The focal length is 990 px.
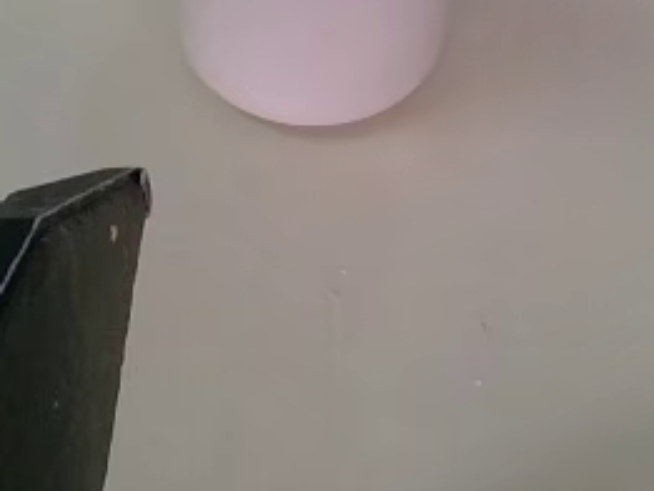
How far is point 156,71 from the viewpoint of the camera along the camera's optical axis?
11.64 inches

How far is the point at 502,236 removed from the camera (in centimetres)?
27.7

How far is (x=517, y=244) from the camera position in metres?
0.28

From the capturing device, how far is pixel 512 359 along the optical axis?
261mm

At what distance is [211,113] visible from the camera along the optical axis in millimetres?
290

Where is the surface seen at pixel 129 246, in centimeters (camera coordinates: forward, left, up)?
(10.2, 2.0, 0.0)

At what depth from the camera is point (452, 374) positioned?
0.26 m

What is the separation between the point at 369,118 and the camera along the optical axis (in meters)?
0.29

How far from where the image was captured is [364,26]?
0.827 ft

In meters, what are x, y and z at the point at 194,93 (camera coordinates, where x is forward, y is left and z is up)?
(0.293, 0.039, 0.045)

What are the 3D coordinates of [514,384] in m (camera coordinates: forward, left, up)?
(0.258, -0.048, -0.035)

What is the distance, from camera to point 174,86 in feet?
0.96
